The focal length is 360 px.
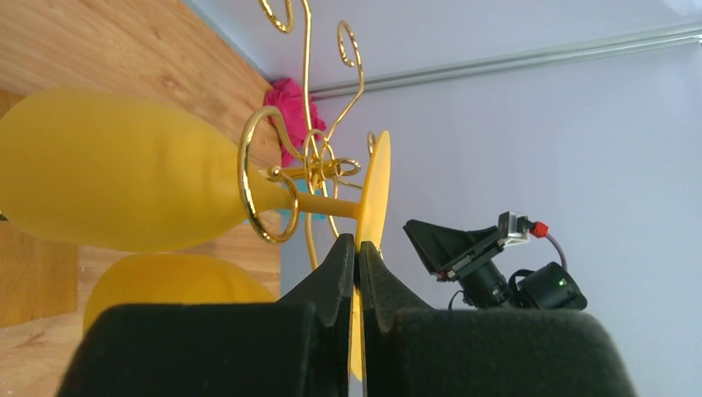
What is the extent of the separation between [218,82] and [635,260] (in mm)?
873

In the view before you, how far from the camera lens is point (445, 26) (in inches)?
28.30

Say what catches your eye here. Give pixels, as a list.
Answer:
- yellow glass (116, 169)

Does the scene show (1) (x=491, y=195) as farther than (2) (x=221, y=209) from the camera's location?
Yes

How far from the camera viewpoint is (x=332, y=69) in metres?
0.866

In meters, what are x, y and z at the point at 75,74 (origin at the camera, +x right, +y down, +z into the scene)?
(-0.321, -0.145, 0.402)

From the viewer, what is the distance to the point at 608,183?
0.730 meters

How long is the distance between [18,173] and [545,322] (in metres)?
0.197

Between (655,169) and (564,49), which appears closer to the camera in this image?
(655,169)

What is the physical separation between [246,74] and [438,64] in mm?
442

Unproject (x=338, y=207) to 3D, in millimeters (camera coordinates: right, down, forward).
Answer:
(-9, 2, 168)

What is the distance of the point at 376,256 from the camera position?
4.73 inches

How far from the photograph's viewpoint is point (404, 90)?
0.898m

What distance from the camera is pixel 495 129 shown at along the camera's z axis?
0.817 metres

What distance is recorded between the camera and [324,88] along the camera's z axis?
93.8cm

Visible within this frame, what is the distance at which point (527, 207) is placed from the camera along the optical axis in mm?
770

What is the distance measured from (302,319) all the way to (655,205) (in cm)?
89.2

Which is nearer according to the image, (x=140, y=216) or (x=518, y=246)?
(x=140, y=216)
